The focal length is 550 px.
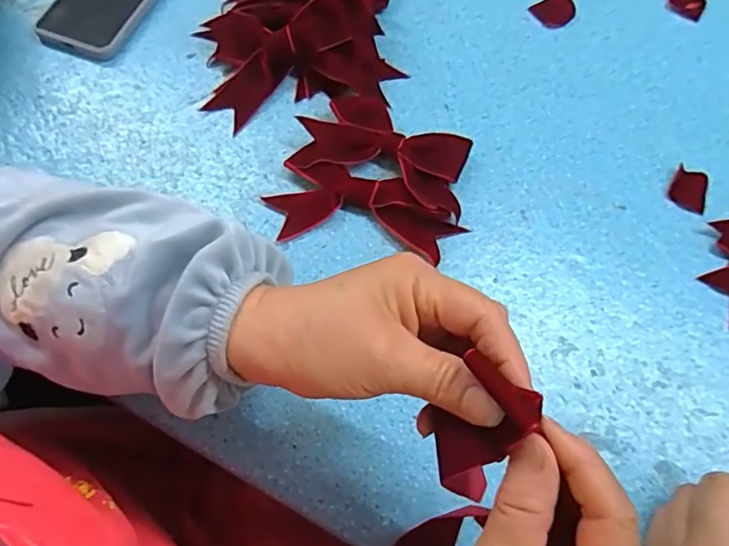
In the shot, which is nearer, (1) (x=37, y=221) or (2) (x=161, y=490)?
(1) (x=37, y=221)

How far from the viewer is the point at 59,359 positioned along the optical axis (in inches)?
10.66

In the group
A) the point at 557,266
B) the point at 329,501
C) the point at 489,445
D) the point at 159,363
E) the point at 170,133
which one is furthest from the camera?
the point at 170,133

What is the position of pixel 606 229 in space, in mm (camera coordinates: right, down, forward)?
(181, -32, 413)

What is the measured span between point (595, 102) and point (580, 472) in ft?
1.172

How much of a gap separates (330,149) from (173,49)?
0.600 ft

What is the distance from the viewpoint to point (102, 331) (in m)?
0.251

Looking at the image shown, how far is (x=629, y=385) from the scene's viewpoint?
1.191 ft

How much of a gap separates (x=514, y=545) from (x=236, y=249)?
0.168 metres

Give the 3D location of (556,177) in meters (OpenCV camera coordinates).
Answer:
(0.151, -0.075, 0.434)

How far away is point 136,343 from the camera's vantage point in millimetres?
252

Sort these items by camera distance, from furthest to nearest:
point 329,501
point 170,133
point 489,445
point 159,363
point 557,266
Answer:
point 170,133 > point 557,266 > point 329,501 > point 159,363 > point 489,445

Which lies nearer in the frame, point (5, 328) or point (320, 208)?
point (5, 328)

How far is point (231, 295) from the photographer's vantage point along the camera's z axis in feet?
0.824

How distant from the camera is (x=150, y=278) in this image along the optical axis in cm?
24.7

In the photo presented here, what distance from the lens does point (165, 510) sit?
1.368 feet

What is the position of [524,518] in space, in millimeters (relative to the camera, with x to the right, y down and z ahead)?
(59, 90, 201)

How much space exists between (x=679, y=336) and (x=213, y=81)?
412 millimetres

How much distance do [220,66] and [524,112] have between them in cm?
25.9

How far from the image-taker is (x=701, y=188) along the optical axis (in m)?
0.426

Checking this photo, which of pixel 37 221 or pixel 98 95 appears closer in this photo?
pixel 37 221

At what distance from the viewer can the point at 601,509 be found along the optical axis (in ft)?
0.644

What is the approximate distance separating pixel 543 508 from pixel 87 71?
48.3 centimetres
